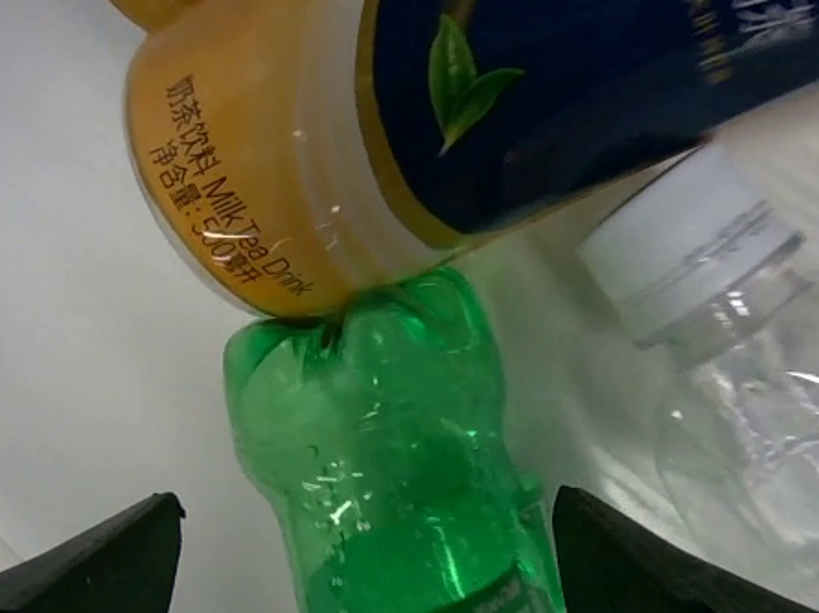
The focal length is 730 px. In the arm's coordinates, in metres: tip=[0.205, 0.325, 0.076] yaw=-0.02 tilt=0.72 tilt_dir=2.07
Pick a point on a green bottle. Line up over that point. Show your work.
Green bottle: pixel (416, 610)
Spot straight below the gripper: (366, 506)
Gap right in the image ≈ 0.017 m
Gap up in the image ≈ -0.012 m
Image right, in the arm's axes = (cos(yaw), sin(yaw)) = (cos(-0.02), sin(-0.02)) = (1.000, -0.020)
Image up, in the arm's axes = (-sin(yaw), cos(yaw)) = (0.020, 1.000)
Move = gap right * image right + gap up * image up = 0.017 * (1.000, -0.020) + (-0.012) * (0.020, 1.000) = (0.017, -0.012) m
Target = tip + move = (0.205, 0.325) + (0.017, -0.012) = (0.222, 0.313) m
Distance to move = sqrt(0.017^2 + (-0.012)^2) = 0.021 m
Lined up before moving (within 0.02 m)? 0.021 >= 0.02, so no
